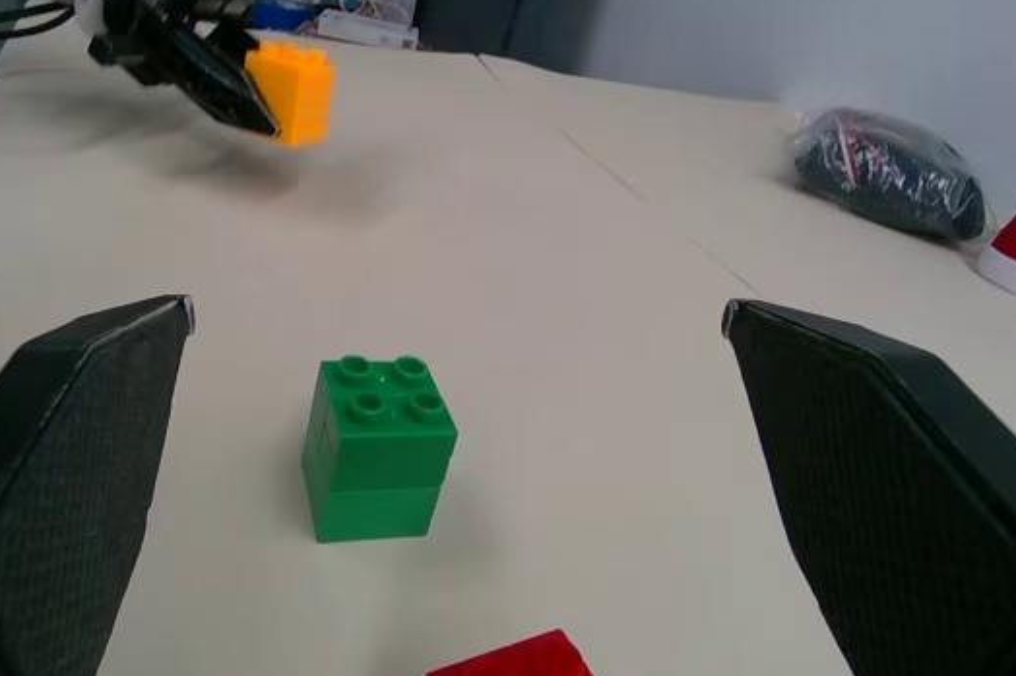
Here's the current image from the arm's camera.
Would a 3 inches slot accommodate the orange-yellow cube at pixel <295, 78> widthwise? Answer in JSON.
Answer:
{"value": true}
